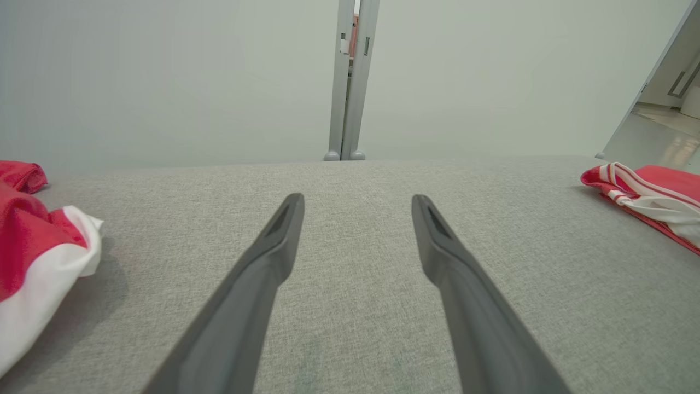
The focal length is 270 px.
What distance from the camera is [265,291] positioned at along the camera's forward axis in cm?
7.2

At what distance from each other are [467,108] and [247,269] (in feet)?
2.49

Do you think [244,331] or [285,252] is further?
[285,252]

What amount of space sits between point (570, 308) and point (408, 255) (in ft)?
0.41

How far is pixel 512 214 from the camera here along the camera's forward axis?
0.29 m

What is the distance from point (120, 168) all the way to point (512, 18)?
938mm

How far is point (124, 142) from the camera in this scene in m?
0.53

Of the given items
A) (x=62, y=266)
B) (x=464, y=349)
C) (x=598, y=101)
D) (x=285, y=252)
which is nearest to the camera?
(x=464, y=349)

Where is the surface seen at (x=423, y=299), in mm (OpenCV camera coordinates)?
(51, 77, 184)

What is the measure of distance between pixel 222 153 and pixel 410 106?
46.2 centimetres

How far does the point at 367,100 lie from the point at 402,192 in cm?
38.7

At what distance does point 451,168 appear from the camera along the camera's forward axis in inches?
14.84

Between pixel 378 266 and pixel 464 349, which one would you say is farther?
pixel 378 266

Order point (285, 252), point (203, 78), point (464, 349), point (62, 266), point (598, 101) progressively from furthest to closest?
point (598, 101)
point (203, 78)
point (62, 266)
point (285, 252)
point (464, 349)

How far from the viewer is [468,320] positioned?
0.06 metres

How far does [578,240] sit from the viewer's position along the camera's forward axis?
0.858ft

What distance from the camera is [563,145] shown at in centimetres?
88.2

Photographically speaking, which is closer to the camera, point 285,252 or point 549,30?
point 285,252

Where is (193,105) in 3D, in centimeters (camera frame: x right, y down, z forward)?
(-31.6, -16.8, 53.1)

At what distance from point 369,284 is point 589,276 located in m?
0.19

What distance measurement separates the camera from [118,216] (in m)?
0.23

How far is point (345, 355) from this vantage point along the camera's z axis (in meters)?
0.15

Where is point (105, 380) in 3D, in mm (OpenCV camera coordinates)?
(-123, 97, 125)
